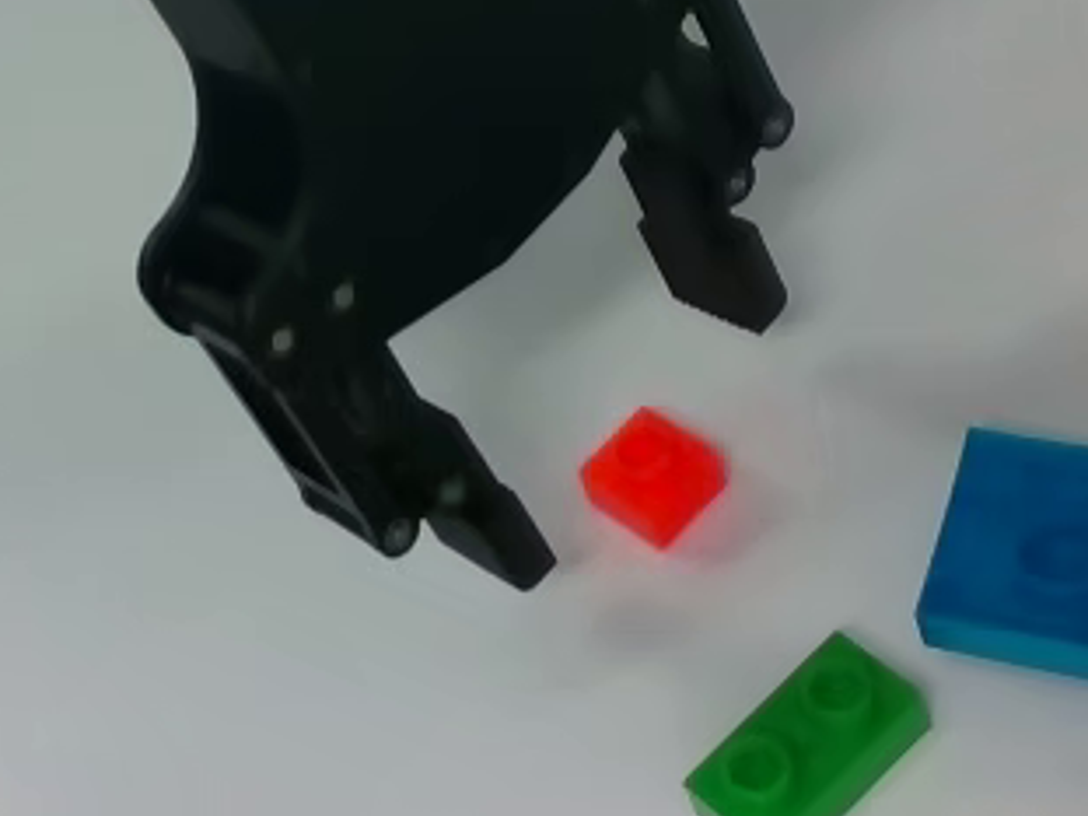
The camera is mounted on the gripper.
the small red block seen at (659,474) camera depth: 13 inches
